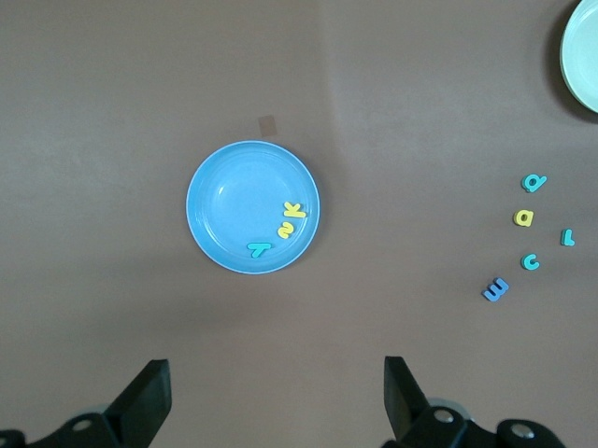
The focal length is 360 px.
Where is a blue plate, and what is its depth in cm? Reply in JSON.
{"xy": [252, 182], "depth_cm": 54.9}
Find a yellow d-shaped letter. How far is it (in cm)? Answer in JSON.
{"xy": [524, 217], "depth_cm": 55.8}
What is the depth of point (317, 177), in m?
0.554
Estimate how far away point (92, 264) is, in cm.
57.0
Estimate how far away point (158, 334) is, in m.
0.585
